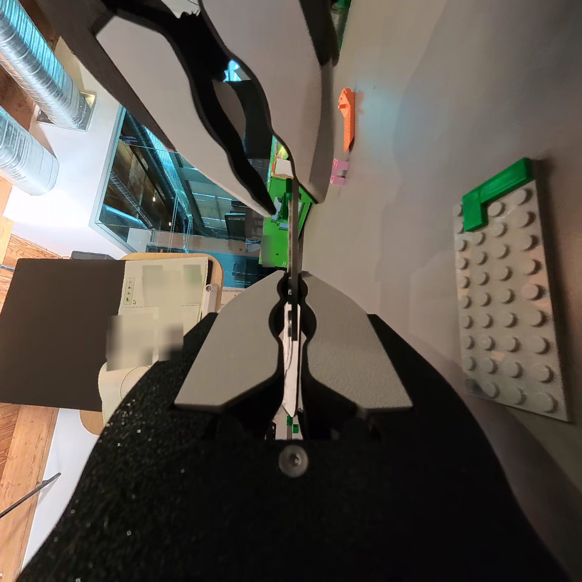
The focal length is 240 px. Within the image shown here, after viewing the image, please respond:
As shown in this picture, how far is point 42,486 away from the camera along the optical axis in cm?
270.9

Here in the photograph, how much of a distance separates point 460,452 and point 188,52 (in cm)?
14.8

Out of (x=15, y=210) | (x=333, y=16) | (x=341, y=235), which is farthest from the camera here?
(x=15, y=210)

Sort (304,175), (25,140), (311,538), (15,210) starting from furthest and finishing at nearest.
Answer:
(15,210) > (25,140) > (304,175) > (311,538)

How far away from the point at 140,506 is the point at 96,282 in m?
0.585

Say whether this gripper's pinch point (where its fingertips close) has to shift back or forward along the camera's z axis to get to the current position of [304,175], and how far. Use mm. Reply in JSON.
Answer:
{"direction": "back", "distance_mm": 36}

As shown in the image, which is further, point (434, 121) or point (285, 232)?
point (285, 232)

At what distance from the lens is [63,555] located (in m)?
0.041

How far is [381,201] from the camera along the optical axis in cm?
18.5

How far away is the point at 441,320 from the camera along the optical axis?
0.116 m

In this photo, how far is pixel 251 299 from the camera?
0.340 ft

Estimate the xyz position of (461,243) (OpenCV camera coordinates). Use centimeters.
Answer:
(7.2, -2.0, 10.3)

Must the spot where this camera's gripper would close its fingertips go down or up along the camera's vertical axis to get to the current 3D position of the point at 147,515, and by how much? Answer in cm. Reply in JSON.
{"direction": "down", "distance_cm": 4.8}

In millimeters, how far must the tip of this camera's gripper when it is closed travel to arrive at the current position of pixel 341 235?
141

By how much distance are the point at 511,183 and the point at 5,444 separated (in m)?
4.790

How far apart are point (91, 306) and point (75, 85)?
134.60 inches

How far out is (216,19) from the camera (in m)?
0.075

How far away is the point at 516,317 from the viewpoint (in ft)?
0.265

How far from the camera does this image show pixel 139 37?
0.084m

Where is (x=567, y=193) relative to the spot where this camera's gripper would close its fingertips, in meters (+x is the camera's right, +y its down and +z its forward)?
(0.082, -0.020, -0.071)

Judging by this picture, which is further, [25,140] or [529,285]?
[25,140]

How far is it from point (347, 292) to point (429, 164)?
122 millimetres

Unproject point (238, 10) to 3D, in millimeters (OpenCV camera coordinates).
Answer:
(-16, -84, 73)

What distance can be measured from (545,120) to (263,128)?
1.422 metres

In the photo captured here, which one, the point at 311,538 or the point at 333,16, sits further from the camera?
the point at 333,16

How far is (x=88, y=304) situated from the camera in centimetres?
48.4

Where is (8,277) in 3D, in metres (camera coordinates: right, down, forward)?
(-3.167, -0.155, 2.739)
